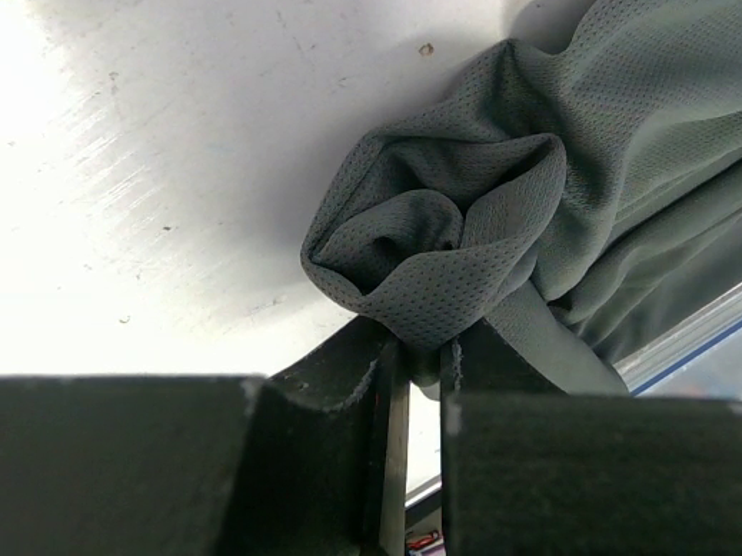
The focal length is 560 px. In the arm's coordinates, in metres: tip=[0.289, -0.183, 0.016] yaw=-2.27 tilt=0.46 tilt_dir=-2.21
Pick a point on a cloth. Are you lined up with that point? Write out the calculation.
Cloth: pixel (722, 97)
Where the gripper would land: (418, 256)
Offset right in the image ≈ 0.079 m
Offset up in the image ≈ 0.039 m
Image right, in the arm's axes = (cos(yaw), sin(yaw)) = (cos(-2.27), sin(-2.27)) = (-0.644, -0.765)
Image up, in the arm's axes = (-sin(yaw), cos(yaw)) = (0.765, -0.644)
Move = offset right × image right + offset up × image up = 0.079 × (-0.644, -0.765) + 0.039 × (0.765, -0.644) = (-0.021, -0.086) m
New position = tip + move = (0.289, -0.183) + (-0.021, -0.086) = (0.268, -0.269) m
Length of the move = √((-0.021)² + (-0.086)²) = 0.089 m
Lined up (within 0.02 m)? 0.089 ≥ 0.02, so no
